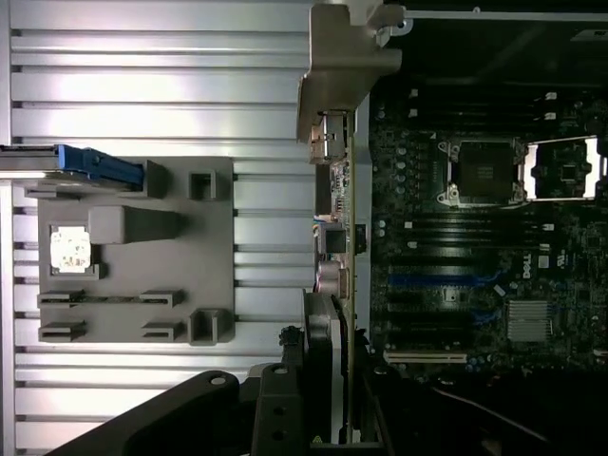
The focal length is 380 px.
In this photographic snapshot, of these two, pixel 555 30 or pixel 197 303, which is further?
pixel 197 303

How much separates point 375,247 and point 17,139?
0.421 meters

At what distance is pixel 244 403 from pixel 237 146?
1.157 ft

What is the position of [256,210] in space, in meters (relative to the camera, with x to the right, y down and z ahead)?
(-0.053, -0.025, 0.419)

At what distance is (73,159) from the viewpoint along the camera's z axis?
261 millimetres

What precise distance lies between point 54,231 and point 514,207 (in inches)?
19.52

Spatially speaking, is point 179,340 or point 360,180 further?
point 179,340

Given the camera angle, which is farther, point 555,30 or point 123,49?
point 123,49

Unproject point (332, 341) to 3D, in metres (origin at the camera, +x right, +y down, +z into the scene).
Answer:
(0.010, 0.036, 0.125)

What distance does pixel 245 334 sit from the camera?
423mm

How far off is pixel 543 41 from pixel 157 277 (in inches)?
16.60

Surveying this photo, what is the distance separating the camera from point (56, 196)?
0.376 metres

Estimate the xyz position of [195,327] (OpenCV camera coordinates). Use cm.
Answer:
(-11.1, 9.8, 38.4)

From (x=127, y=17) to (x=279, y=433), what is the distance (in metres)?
0.479

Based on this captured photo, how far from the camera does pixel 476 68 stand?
351mm

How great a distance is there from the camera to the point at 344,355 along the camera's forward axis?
126 millimetres

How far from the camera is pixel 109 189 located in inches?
14.39

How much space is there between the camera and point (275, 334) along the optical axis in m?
0.422

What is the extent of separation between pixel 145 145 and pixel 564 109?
0.458m

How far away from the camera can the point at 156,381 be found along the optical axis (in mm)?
426

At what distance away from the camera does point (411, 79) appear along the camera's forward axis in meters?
0.383
